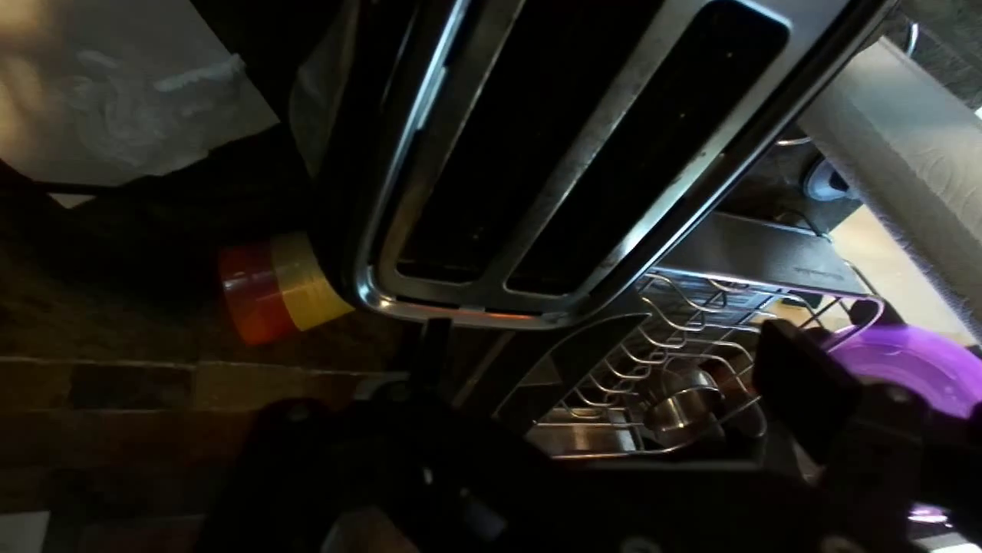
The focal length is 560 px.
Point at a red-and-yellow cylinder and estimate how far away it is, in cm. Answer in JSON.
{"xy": [279, 291], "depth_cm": 41.5}
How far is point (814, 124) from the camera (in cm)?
37.9
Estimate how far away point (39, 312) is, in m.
0.44
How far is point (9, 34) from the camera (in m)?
0.28
